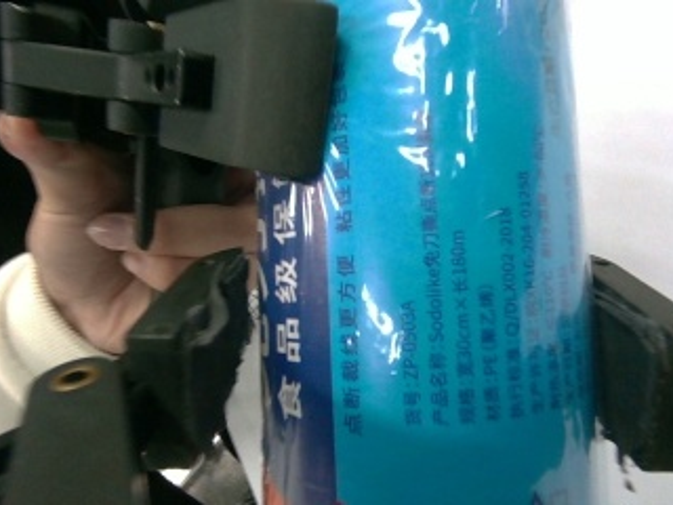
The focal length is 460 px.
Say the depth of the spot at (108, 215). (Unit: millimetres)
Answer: I'd estimate 150 millimetres.
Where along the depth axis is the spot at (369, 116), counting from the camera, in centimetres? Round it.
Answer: Estimated at 6 centimetres.
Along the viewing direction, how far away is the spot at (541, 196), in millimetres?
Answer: Around 63 millimetres.
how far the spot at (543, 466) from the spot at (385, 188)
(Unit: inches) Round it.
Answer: Somewhere around 2 inches.
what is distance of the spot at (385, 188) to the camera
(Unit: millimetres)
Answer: About 60 millimetres from the camera.
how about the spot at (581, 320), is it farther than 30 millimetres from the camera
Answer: yes
